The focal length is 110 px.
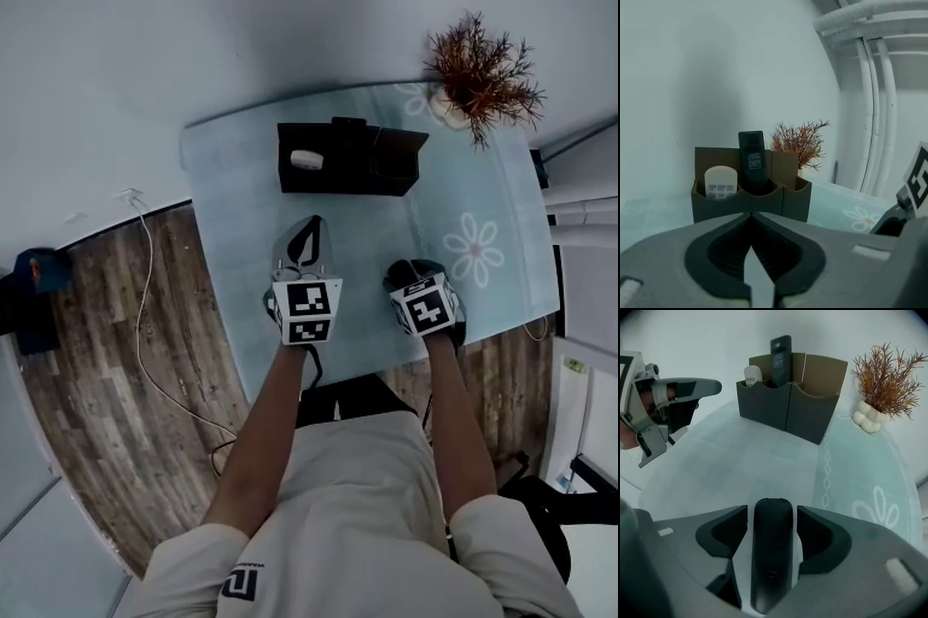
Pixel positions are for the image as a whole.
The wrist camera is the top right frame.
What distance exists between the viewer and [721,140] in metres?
0.360

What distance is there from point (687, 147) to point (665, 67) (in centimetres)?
26.8

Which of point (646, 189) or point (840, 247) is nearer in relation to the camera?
point (840, 247)

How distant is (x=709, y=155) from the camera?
0.191 m

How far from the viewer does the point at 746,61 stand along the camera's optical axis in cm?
38.1

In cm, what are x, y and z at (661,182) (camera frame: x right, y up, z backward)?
(-32.9, -8.3, -23.5)

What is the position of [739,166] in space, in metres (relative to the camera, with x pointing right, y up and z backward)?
(-0.067, -0.026, -0.219)

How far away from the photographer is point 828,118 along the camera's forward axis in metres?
0.918

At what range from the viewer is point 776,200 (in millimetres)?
209

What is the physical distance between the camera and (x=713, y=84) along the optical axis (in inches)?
12.42

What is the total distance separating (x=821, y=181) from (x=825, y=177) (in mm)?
493

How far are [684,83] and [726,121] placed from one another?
0.612 feet

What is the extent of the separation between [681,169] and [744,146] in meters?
0.241

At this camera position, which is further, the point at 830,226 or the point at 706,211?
the point at 830,226

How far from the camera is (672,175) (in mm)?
260

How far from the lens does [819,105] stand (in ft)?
2.564

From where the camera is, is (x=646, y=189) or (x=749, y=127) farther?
(x=749, y=127)

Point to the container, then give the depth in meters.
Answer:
(752, 198), 0.184 meters
